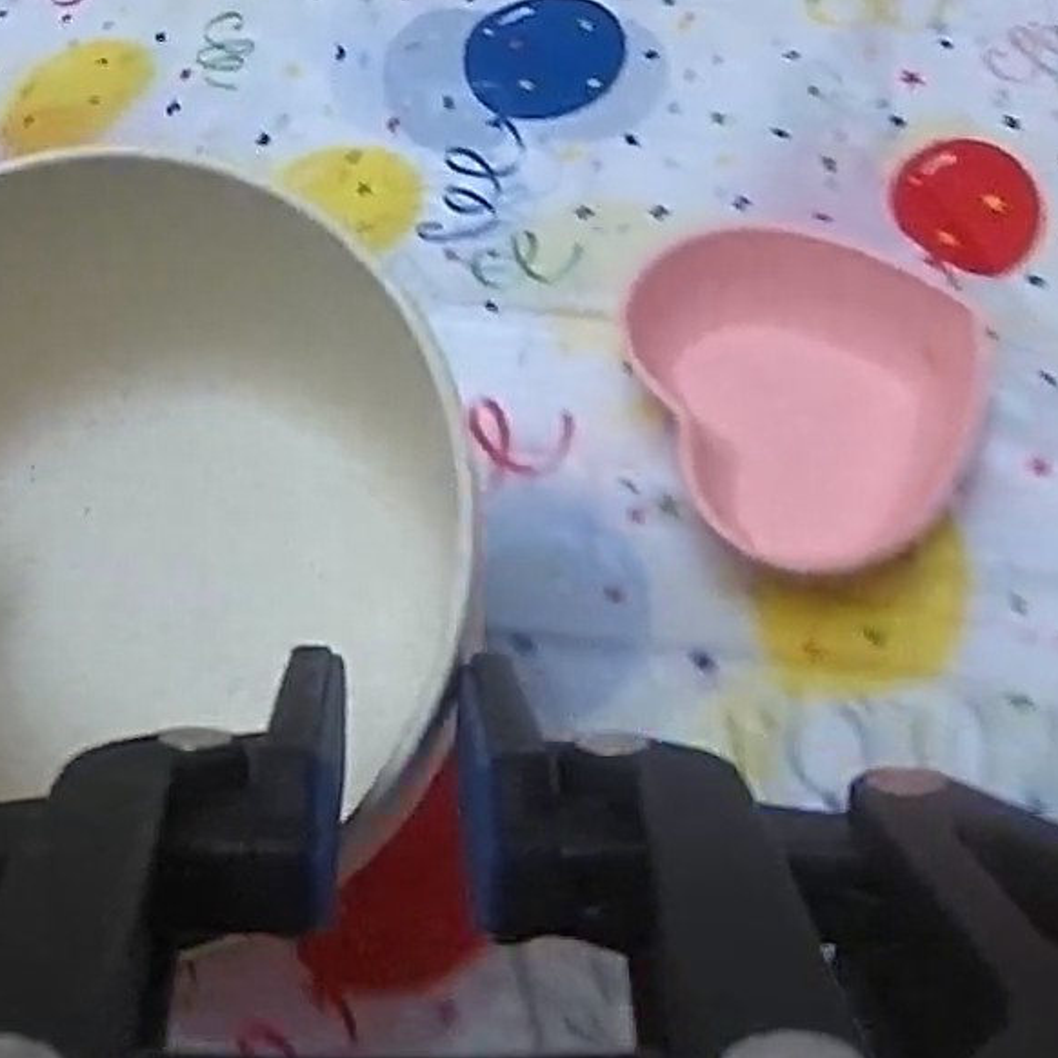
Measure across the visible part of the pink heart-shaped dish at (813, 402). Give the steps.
True span: about 6.9 cm
Edge pixels: (624, 345), (971, 461)
Apparent span = sqrt((971 - 624)^2 + (461 - 345)^2) = 366 px
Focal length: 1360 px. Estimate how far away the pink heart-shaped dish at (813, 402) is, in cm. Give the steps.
Depth = focal length * true span / apparent span = 1360 * 6.9 / 366 = 25.6 cm
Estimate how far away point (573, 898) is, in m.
0.094
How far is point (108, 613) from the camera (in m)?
0.187
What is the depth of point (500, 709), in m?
0.116
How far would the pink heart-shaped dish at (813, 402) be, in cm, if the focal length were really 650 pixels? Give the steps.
Depth = focal length * true span / apparent span = 650 * 6.9 / 366 = 12.3 cm
